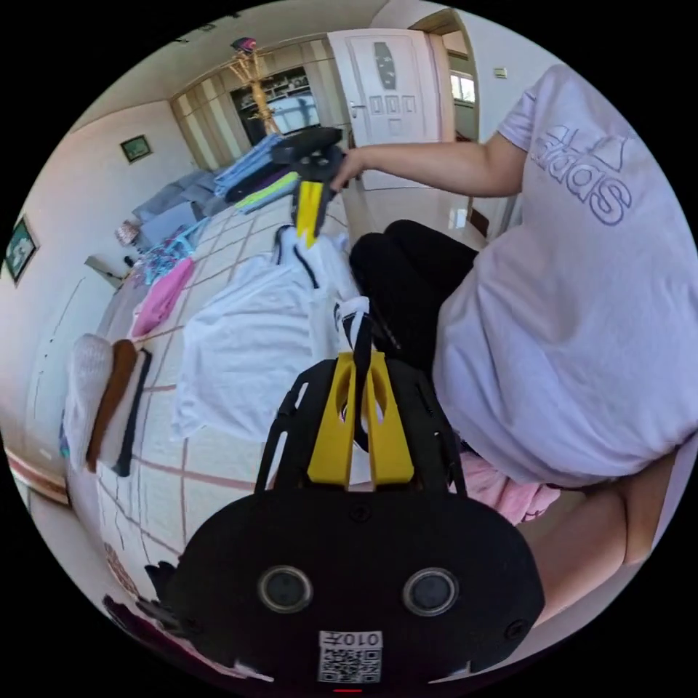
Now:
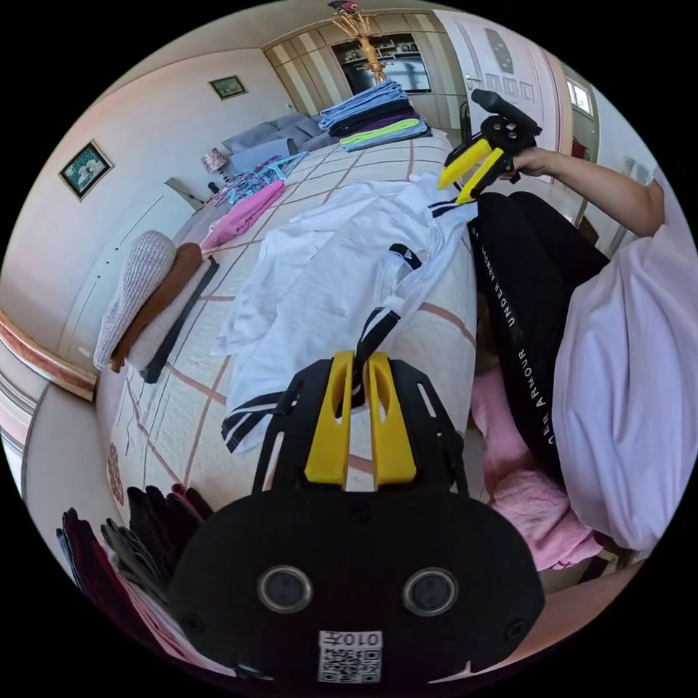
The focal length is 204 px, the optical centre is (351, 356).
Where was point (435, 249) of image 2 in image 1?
[319, 312]
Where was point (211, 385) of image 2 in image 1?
[180, 466]
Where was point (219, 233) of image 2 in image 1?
[145, 322]
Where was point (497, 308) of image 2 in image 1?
[385, 338]
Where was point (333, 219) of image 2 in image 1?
[238, 300]
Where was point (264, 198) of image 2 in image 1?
[177, 279]
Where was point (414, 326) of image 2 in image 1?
hidden
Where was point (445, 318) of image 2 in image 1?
hidden
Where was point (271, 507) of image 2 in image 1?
on the gripper
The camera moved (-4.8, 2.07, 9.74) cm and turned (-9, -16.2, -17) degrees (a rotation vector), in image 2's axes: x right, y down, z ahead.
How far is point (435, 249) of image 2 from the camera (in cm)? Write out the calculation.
Same point in image 1: (319, 312)
Lens distortion: too large to triangulate
Estimated depth ≈ 27.5 cm
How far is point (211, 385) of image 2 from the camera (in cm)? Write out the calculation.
Same point in image 1: (180, 466)
Lens distortion: too large to triangulate
Estimated depth ≈ 31.6 cm
